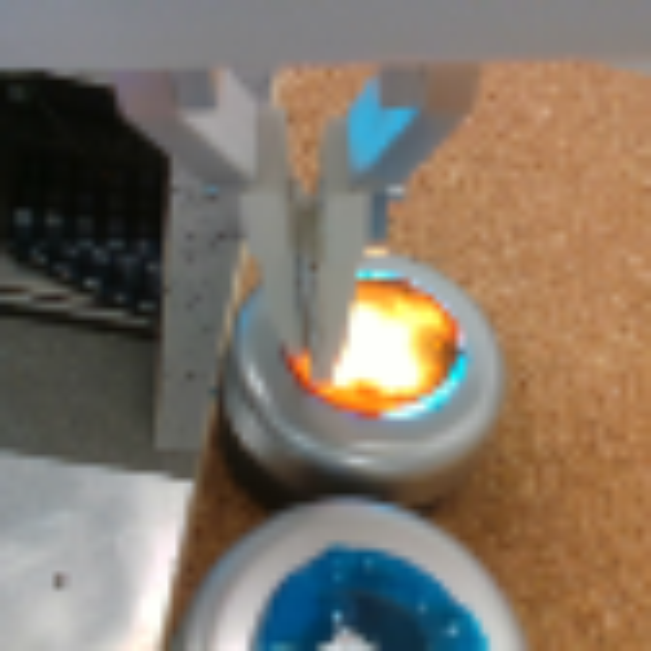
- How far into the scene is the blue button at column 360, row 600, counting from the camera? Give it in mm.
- It's roughly 150 mm from the lens.
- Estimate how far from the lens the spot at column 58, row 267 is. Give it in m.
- Around 1.559 m.
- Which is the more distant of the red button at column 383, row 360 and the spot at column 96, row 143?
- The spot at column 96, row 143 sits farther back.
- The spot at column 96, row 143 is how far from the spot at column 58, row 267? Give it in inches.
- roughly 9.9 in
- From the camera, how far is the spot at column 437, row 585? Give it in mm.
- Somewhere near 157 mm.
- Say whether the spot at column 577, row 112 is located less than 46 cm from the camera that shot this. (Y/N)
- Y
